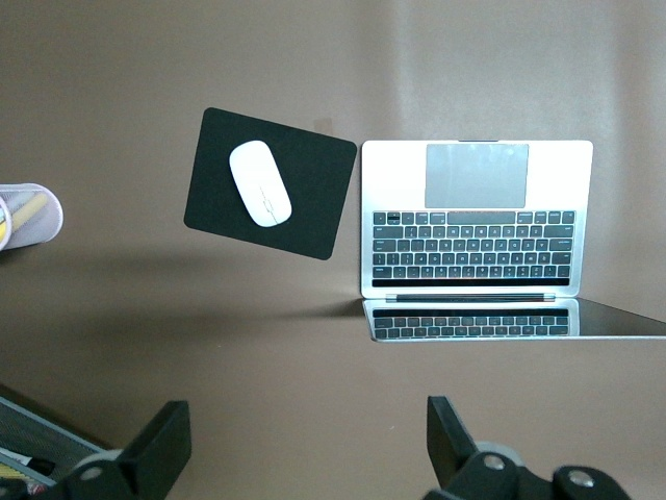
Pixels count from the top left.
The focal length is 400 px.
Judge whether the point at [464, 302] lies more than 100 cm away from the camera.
no
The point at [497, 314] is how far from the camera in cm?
47.7
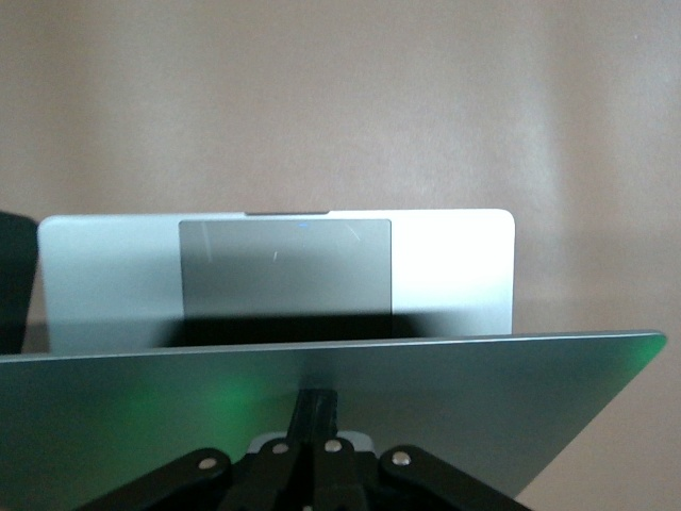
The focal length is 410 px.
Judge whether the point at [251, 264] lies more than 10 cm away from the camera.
yes
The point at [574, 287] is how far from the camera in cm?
29.1
